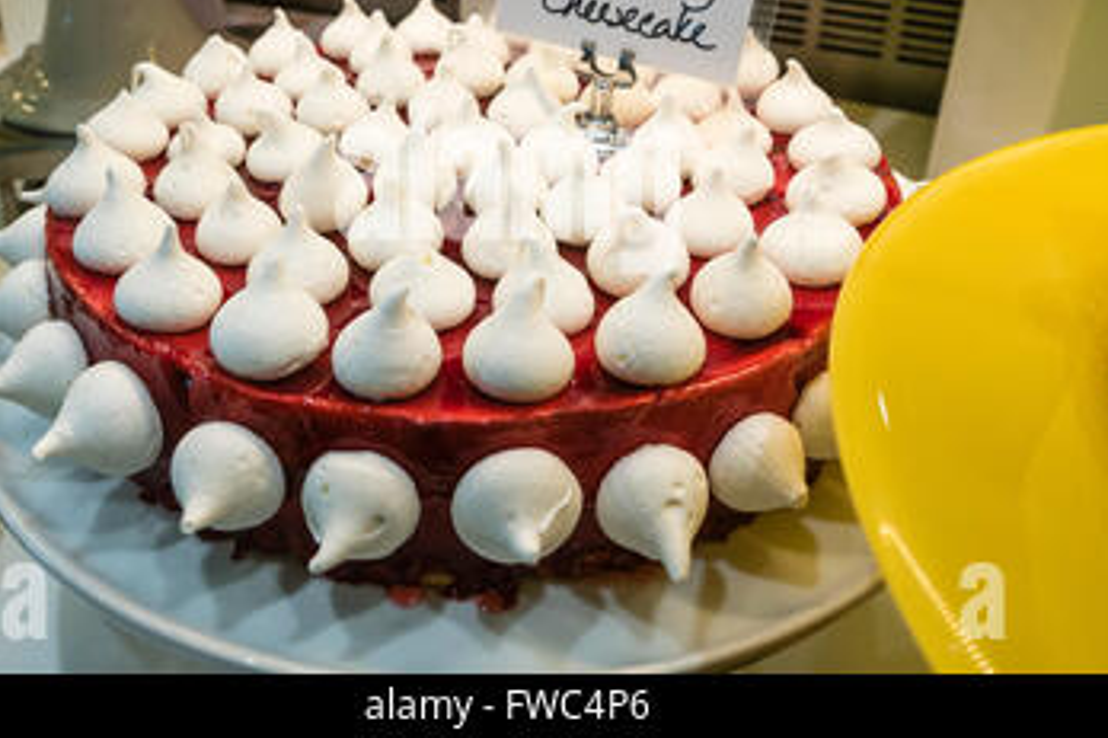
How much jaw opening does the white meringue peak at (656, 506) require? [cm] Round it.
roughly 3 cm
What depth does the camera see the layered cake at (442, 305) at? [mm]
roughly 528 mm
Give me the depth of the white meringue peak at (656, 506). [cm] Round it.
roughly 50 cm
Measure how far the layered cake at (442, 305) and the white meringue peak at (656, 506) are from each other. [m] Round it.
roughly 0.09 m
